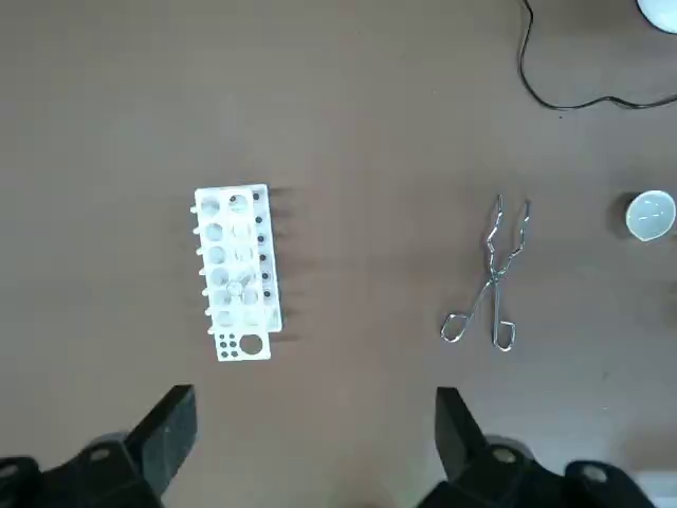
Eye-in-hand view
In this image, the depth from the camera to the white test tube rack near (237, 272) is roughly 51.3 centimeters.
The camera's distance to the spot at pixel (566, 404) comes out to 64.8 centimeters.
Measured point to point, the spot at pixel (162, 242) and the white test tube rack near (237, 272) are 16.8 centimeters apart.
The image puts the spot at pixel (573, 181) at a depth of 56.7 centimeters.
